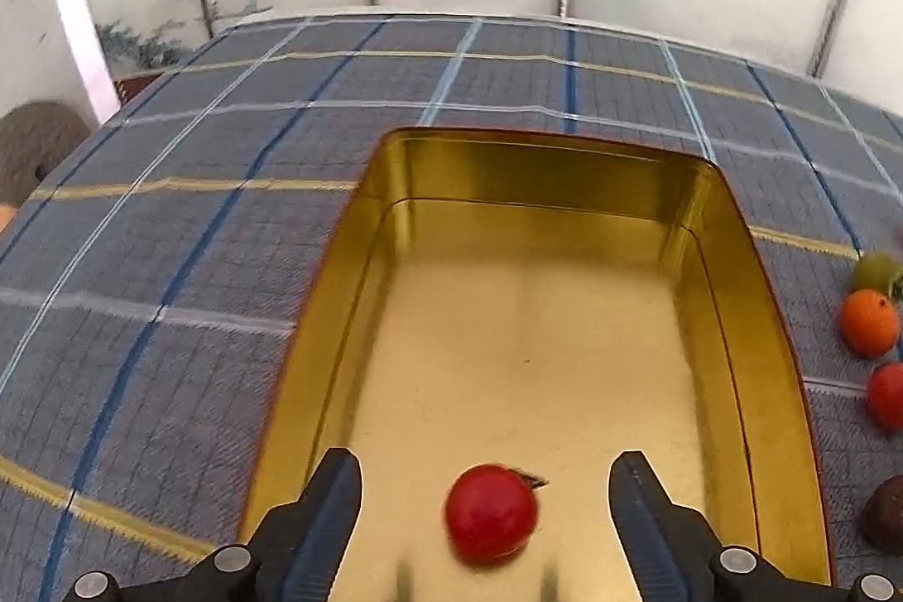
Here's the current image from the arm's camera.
> To swap the red tomato at (x=491, y=511) and the orange fruit at (x=868, y=320), which way should someone at the camera slide the red tomato at (x=491, y=511), left or right?
right
> Listing them left to right as the camera sees them, which should I name first, the red tomato at (x=491, y=511) or the orange fruit at (x=868, y=320)?
the red tomato
